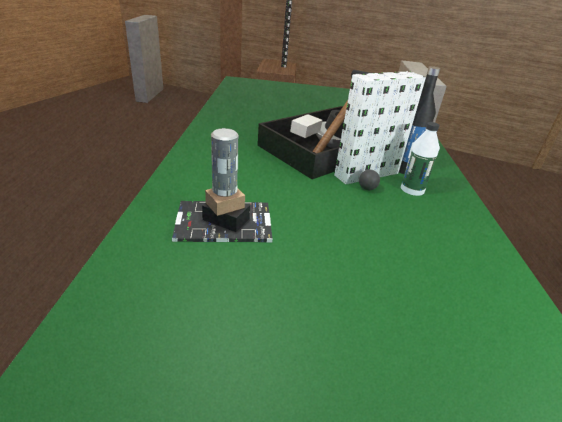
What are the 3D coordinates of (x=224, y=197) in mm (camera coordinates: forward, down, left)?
(792, -27, 119)

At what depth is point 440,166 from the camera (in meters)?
1.204

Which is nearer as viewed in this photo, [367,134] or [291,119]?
[367,134]

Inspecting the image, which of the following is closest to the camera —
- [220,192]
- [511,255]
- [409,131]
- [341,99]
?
[220,192]

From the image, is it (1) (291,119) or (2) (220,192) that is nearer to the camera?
(2) (220,192)

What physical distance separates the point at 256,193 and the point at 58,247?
4.961 feet

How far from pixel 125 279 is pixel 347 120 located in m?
0.657

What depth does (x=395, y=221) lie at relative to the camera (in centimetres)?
91.9

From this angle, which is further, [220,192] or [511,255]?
[511,255]

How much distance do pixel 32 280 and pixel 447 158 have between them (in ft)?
6.142

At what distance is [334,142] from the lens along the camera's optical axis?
1.190 metres

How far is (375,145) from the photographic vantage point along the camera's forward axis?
1025mm

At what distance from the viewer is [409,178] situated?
40.25 inches

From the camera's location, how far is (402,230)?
89.1 centimetres

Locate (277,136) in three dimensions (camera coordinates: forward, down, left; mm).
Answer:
(1123, -223, 9)

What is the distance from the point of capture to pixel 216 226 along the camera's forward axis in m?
0.830

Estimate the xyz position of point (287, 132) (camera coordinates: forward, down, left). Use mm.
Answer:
(1269, -263, -22)

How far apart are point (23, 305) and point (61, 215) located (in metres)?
0.695

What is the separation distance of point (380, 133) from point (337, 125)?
0.151 meters

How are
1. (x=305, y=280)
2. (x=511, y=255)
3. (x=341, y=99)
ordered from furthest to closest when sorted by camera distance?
(x=341, y=99), (x=511, y=255), (x=305, y=280)

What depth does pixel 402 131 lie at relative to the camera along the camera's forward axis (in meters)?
1.048

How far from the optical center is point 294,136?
1.299 m

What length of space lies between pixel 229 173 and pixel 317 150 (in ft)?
1.352
